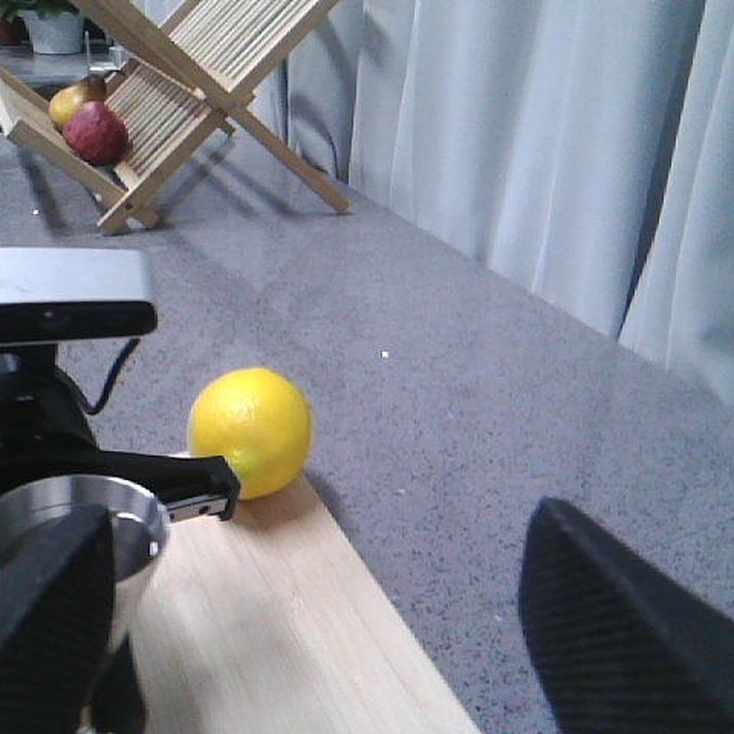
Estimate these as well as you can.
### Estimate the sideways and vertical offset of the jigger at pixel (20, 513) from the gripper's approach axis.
84 millimetres left, then 43 millimetres down.

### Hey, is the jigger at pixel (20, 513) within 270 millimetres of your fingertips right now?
Yes.

